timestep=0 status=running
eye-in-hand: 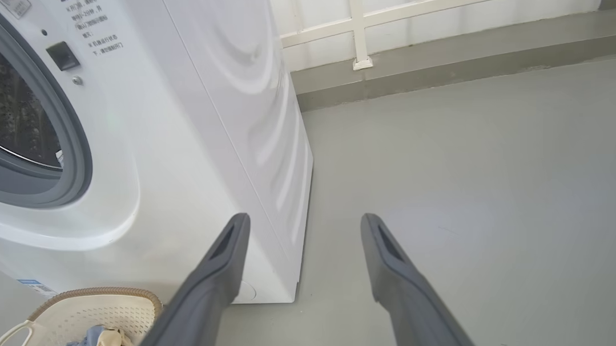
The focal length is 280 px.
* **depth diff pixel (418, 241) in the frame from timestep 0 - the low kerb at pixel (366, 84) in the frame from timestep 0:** -362 millimetres.
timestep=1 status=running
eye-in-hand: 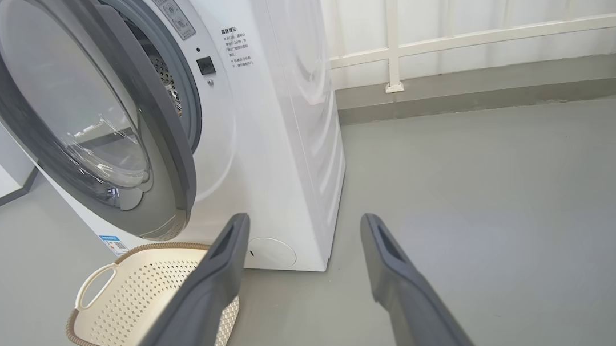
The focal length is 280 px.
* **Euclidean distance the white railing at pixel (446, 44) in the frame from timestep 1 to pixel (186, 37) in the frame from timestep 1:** 910 millimetres.
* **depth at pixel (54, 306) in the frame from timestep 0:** 437 millimetres.
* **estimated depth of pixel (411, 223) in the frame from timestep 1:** 648 millimetres.
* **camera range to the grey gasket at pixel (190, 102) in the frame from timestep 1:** 399 millimetres.
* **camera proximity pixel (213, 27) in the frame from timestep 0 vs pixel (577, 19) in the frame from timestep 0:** Pixel (213, 27) in the frame from timestep 0.
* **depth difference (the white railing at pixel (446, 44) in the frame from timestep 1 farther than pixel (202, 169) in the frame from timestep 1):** 482 millimetres.
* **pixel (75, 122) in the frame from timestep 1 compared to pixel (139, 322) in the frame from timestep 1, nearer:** Pixel (75, 122) in the frame from timestep 1.
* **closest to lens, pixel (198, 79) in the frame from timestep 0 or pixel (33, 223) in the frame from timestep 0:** Pixel (198, 79) in the frame from timestep 0.
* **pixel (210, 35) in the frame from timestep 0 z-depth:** 287 millimetres.
